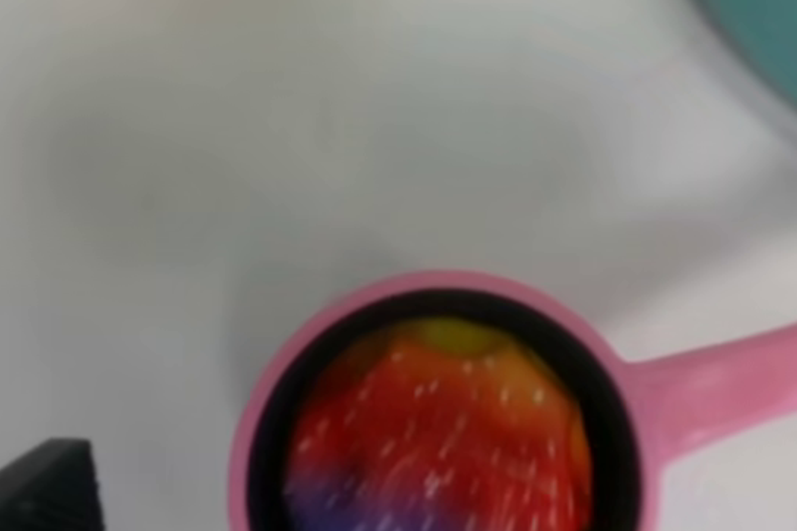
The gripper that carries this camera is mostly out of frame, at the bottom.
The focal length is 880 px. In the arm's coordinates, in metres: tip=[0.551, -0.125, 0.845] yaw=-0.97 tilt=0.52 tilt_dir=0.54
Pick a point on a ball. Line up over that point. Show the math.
Ball: at (438, 475)
Spot straight below the gripper: (451, 484)
Offset right in the picture ≈ -0.002 m
Offset up in the picture ≈ 0.002 m
Picture right, in the arm's axes = (cos(yaw), sin(yaw)) = (cos(-0.97), sin(-0.97)) = (0.565, -0.825)
Picture up, in the arm's axes = (-sin(yaw), cos(yaw)) = (0.825, 0.565)
Move = offset right × picture right + offset up × picture up = -0.002 × (0.565, -0.825) + 0.002 × (0.825, 0.565) = (0.001, 0.003) m
Target = tip + move = (0.551, -0.125) + (0.001, 0.003) = (0.552, -0.122) m
Distance to move = √(0.001² + 0.003²) = 0.003 m
Lined up before moving (within 0.02 m)? 0.003 < 0.02, so yes
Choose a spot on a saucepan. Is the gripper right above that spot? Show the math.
Saucepan: at (762, 387)
Spot straight below the gripper: (451, 484)
Offset right in the picture ≈ 0.059 m
Offset up in the picture ≈ 0.018 m
Picture right, in the arm's axes = (cos(yaw), sin(yaw)) = (cos(-0.97), sin(-0.97)) = (0.565, -0.825)
Picture up, in the arm's axes = (-sin(yaw), cos(yaw)) = (0.825, 0.565)
Move = offset right × picture right + offset up × picture up = 0.059 × (0.565, -0.825) + 0.018 × (0.825, 0.565) = (0.048, -0.039) m
Target = tip + move = (0.551, -0.125) + (0.048, -0.039) = (0.599, -0.164) m
Distance to move = √(0.048² + (-0.039)²) = 0.062 m
Lined up (within 0.02 m)? 0.062 ≥ 0.02, so no
